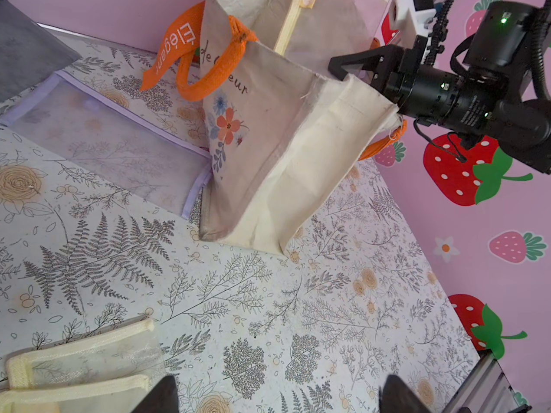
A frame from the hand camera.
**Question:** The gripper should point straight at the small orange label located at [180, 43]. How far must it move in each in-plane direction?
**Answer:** Slide 13.4 centimeters to the left and 10.9 centimeters up.

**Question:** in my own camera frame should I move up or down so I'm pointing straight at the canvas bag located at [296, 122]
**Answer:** I'd say up.

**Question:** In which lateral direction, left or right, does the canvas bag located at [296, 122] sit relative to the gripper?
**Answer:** From what I can see, right.

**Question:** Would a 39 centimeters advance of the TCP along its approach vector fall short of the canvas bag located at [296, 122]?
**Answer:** no

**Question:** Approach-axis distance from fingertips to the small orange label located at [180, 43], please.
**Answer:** 36.9 centimeters ahead.

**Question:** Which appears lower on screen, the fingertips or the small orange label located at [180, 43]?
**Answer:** The fingertips are lower in the image.

